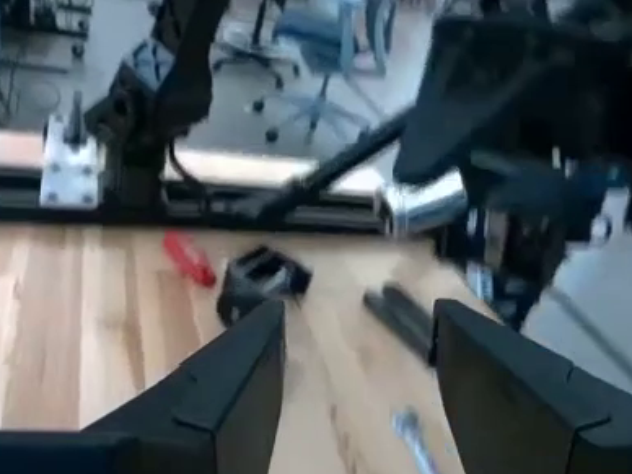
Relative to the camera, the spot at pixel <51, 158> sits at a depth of 54 cm.
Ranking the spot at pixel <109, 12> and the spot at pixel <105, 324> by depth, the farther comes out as the spot at pixel <109, 12>.
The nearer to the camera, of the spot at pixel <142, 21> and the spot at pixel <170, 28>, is the spot at pixel <170, 28>.
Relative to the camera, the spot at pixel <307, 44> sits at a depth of 269 cm.
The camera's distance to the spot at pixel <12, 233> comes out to 47 cm.
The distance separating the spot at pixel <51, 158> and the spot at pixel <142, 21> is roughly 369 cm.
